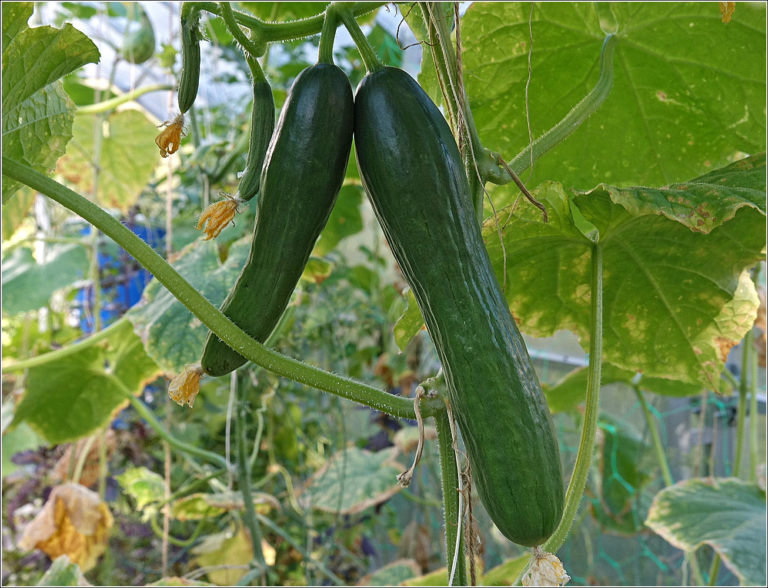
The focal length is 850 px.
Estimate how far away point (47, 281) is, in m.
0.934
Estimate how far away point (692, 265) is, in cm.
53.6
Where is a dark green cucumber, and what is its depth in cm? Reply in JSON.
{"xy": [458, 302], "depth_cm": 38.7}
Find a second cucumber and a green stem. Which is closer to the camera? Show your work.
Second cucumber: at (290, 206), depth ~ 39.6 cm
Green stem: at (589, 411), depth ~ 45.7 cm
Comparison: 39.6 < 45.7
Answer: second cucumber
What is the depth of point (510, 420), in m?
0.377
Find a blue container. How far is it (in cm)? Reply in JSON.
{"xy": [117, 279], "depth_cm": 115.6}
